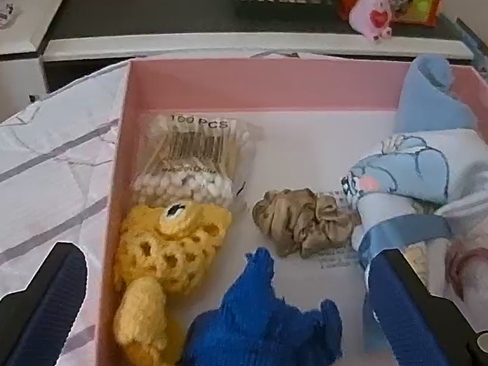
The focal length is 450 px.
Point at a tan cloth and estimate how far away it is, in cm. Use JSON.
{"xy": [303, 221], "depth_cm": 30.1}
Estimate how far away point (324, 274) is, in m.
0.293
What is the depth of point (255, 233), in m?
0.317
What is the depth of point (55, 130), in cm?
41.2
